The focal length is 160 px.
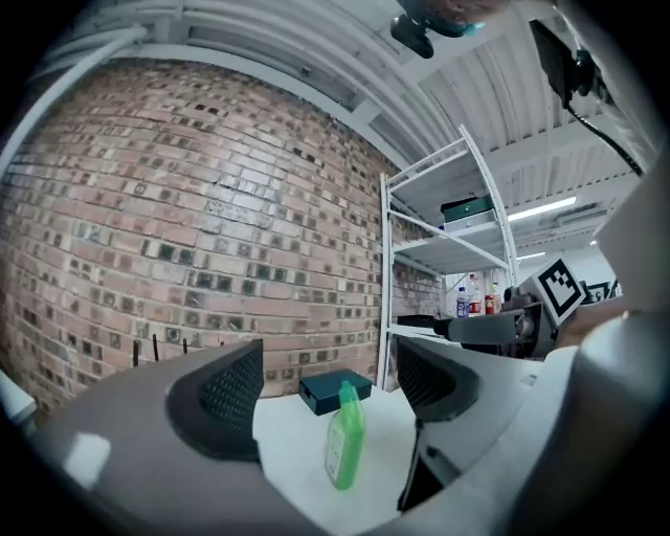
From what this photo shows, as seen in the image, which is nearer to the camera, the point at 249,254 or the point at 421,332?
the point at 249,254

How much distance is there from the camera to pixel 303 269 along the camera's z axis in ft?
1.991

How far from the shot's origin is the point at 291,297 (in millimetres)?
563

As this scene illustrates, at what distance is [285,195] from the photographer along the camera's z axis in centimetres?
60.5

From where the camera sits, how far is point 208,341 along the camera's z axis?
0.380 m

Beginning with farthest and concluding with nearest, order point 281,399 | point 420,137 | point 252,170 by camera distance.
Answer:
point 420,137 > point 252,170 > point 281,399

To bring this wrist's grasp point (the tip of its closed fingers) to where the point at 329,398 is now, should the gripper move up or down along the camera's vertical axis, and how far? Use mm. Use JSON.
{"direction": "down", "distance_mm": 366}

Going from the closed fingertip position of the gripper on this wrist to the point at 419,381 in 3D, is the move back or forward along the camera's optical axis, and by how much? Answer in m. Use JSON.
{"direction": "back", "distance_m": 0.050}

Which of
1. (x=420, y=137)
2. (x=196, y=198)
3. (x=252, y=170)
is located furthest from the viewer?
(x=420, y=137)

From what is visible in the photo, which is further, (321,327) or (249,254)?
(321,327)

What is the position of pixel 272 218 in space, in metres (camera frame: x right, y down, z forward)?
(-0.235, -0.181, 0.562)

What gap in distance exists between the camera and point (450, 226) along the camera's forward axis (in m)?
0.648

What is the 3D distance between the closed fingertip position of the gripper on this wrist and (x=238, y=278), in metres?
0.479

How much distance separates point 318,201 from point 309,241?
0.207 metres

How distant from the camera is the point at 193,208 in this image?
399 mm

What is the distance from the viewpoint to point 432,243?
27.33 inches

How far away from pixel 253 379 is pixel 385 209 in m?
0.995

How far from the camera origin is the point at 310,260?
2.077 feet

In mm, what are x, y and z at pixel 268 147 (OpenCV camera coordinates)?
(-297, -532, 579)

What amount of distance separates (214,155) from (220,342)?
0.671m

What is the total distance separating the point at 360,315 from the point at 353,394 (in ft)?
1.751

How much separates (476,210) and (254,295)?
3.170 feet

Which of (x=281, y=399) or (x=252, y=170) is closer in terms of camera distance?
(x=281, y=399)

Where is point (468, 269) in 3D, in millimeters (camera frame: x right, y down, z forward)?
(1079, 29, 1061)

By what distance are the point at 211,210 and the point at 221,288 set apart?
26.1 cm

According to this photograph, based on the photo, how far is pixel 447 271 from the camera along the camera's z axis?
4.018 feet

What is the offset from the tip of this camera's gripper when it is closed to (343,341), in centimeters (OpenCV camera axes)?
(3.1, 28.5, 55.5)
